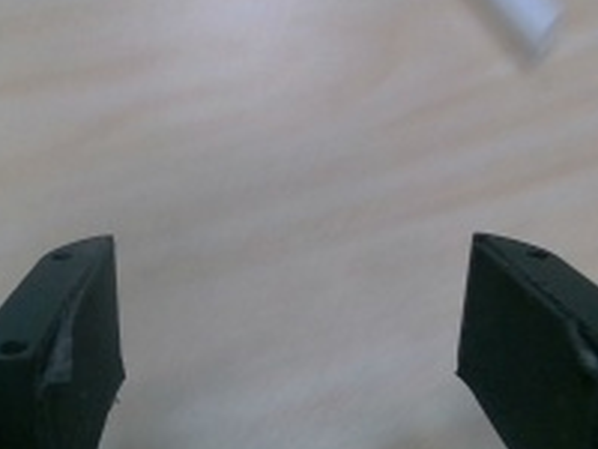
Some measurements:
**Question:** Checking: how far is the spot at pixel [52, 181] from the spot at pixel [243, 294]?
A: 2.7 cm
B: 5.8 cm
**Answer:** B

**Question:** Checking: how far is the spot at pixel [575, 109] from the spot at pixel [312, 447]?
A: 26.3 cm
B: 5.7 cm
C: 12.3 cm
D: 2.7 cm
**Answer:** C

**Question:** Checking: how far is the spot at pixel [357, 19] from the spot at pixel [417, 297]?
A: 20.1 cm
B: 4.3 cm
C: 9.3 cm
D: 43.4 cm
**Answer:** C

